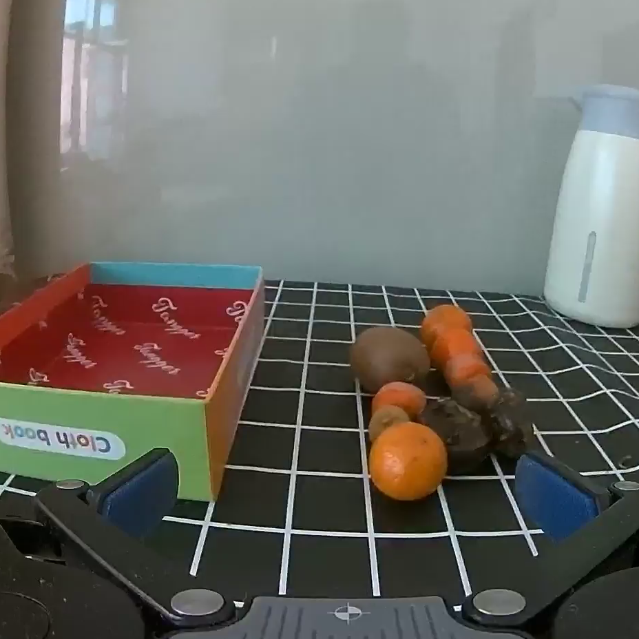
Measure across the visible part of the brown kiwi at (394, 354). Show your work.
Actual size ≈ 5.2 cm
Opposite edges: (351, 365), (424, 347)
Apparent size = sqrt((424 - 351)^2 + (365 - 347)^2) = 75 px
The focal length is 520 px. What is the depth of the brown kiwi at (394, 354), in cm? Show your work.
Depth = focal length * actual size / apparent size = 520 * 5.2 / 75 = 36.1 cm
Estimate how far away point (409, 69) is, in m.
0.559
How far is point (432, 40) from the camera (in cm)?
54.7
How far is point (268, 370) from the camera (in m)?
0.392
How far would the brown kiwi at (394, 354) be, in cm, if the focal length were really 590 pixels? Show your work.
Depth = focal length * actual size / apparent size = 590 * 5.2 / 75 = 40.9 cm
